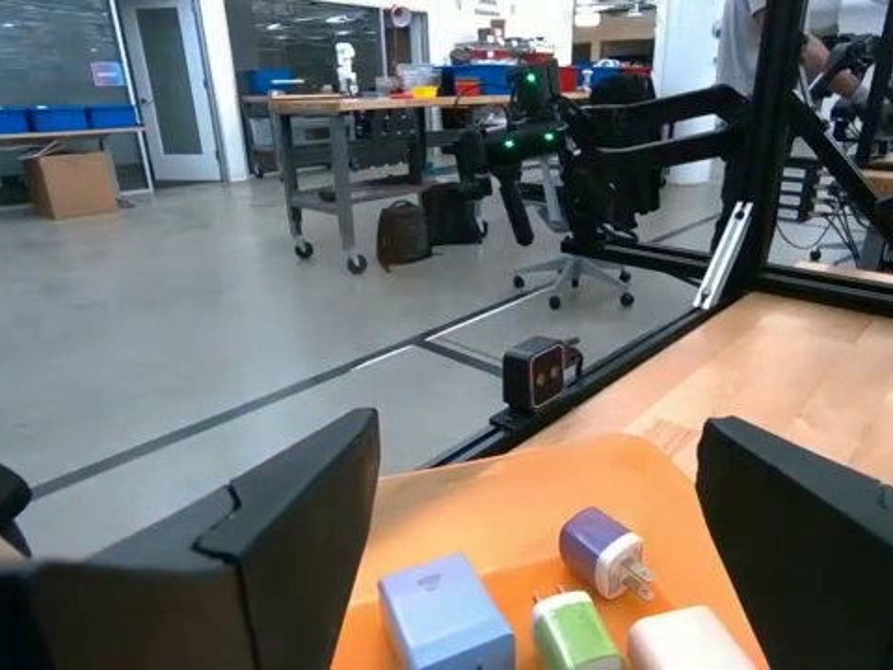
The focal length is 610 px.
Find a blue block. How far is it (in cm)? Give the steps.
Location: (443, 620)
Edges: (392, 640), (495, 607)
Apparent size = sqrt((495 - 392)**2 + (640 - 607)**2) = 108 px
Physical size ~ 4.7 cm
Distance = focal length * physical size / apparent size = 610 * 4.7 / 108 = 26.5 cm
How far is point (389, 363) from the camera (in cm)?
245.9
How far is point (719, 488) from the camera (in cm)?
9.5
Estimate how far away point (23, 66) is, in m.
4.873
